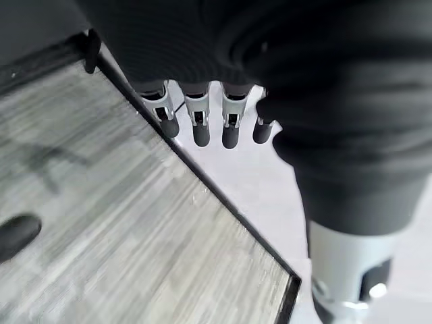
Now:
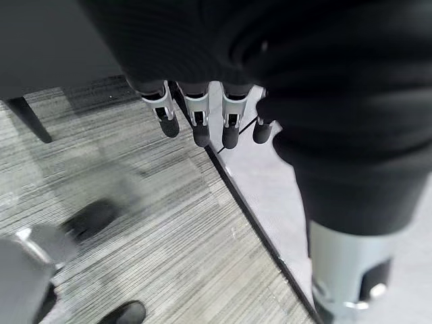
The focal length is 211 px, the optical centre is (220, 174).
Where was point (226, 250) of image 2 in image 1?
[191, 218]
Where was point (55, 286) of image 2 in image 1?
hidden
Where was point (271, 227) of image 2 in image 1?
[228, 188]
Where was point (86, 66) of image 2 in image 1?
out of view
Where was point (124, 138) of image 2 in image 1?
[48, 126]
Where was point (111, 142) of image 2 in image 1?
[33, 134]
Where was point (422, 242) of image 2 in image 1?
hidden
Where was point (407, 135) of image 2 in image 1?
on the gripper
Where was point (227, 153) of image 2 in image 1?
hidden
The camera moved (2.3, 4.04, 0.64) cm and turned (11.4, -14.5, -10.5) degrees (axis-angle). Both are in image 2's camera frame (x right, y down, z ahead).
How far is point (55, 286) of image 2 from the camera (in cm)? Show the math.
Same point in image 1: hidden, so can't triangulate
Estimated depth: about 47.8 cm
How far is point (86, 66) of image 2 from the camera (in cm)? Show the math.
Same point in image 1: out of view, so can't triangulate
Estimated depth: about 32.9 cm
